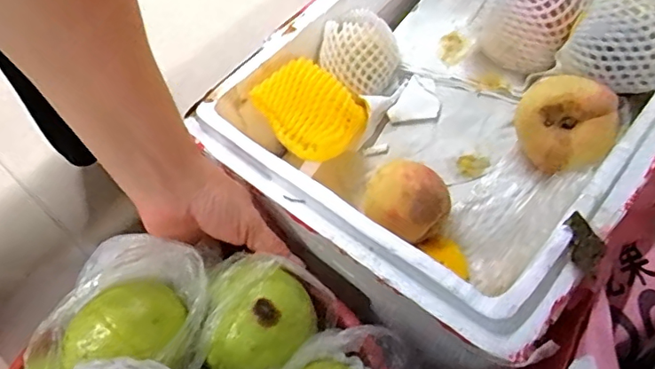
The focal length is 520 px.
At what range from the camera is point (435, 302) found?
1.063 feet

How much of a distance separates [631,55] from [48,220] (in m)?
0.622

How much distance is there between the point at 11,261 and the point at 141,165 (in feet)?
1.274

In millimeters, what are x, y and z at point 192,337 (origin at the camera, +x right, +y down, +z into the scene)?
(-92, 104, 352)

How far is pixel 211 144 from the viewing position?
42.0cm

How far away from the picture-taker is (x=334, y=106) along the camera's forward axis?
0.428m

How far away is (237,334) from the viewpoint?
0.339 m

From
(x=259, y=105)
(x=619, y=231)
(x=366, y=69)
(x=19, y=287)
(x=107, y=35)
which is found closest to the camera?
(x=107, y=35)

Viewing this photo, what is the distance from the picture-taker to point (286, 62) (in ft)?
1.442

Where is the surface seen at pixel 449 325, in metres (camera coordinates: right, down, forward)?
(0.074, 0.086, 0.316)

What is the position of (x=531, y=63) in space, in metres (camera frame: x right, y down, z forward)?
(0.173, -0.103, 0.441)

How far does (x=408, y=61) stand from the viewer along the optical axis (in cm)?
49.9

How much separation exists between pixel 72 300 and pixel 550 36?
0.409 meters

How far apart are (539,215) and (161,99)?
0.901 ft

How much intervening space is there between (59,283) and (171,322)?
313mm

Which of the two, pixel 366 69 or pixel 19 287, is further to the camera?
pixel 19 287

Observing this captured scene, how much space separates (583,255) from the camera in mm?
322

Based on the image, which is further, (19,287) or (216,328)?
(19,287)

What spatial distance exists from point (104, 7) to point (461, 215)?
0.981 feet

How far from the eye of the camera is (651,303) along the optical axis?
37.2 centimetres

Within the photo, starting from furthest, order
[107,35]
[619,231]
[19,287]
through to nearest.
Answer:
[19,287] > [619,231] > [107,35]

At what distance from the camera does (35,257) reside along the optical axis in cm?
60.1
